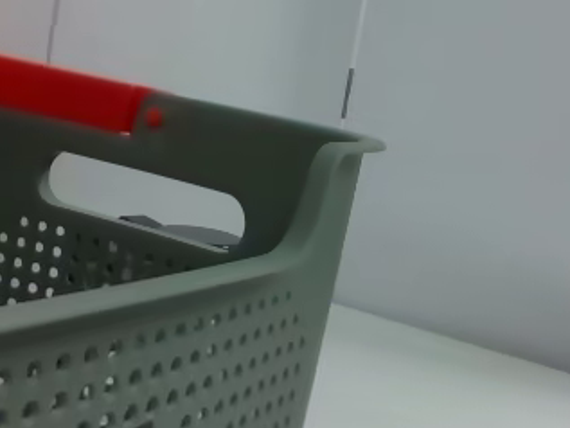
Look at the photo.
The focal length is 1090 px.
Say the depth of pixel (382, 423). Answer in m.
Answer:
0.686
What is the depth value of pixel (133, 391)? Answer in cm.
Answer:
29.6
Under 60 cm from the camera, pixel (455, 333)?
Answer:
No.
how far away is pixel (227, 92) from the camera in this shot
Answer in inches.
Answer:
31.0
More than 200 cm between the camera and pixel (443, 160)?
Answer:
No.
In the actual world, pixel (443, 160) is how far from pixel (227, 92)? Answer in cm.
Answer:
22.6
